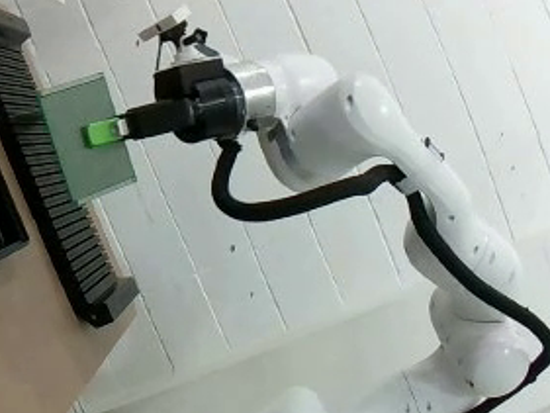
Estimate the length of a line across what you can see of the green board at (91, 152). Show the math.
True span ≈ 11.4 cm
Edge pixels: (70, 85), (104, 193)
Apparent span = sqrt((104 - 70)^2 + (193 - 85)^2) = 113 px
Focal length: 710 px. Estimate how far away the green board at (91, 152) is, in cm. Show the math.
Depth = focal length * true span / apparent span = 710 * 11.4 / 113 = 71.6 cm
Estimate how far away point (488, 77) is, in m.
2.023
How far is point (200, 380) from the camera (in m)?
2.220
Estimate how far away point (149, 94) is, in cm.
214.9
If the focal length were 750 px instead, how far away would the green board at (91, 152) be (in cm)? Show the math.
Depth = focal length * true span / apparent span = 750 * 11.4 / 113 = 75.7 cm
